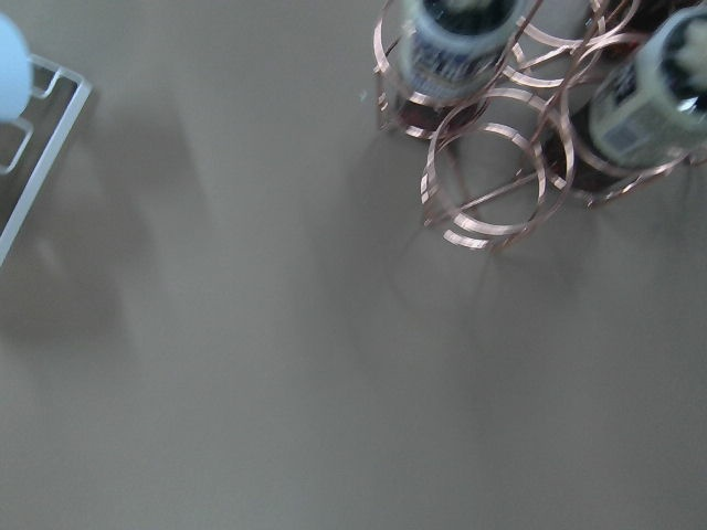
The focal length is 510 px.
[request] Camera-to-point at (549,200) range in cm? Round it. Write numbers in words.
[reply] forty-three centimetres
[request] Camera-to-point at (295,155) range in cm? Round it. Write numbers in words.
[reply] forty-five centimetres
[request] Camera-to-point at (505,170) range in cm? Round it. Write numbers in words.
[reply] forty-three centimetres
